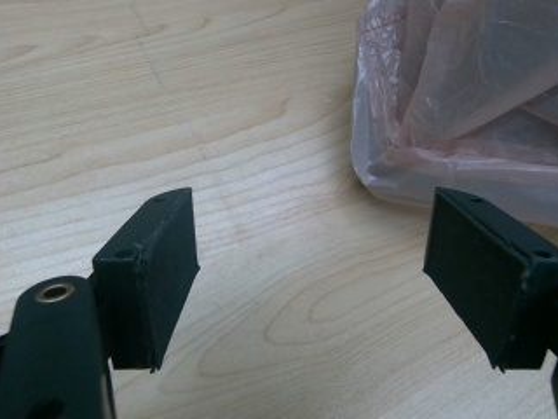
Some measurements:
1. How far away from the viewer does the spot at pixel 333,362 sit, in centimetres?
15.8 centimetres or so.
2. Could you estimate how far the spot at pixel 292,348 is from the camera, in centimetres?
The depth is 15.9 centimetres.
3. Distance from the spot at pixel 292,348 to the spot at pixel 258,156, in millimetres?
Best guess: 105 millimetres.
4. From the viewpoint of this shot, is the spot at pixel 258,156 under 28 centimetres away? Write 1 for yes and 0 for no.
1
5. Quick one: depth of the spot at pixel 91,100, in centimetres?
About 21.9 centimetres from the camera.
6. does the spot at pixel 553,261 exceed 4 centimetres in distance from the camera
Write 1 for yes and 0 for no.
1
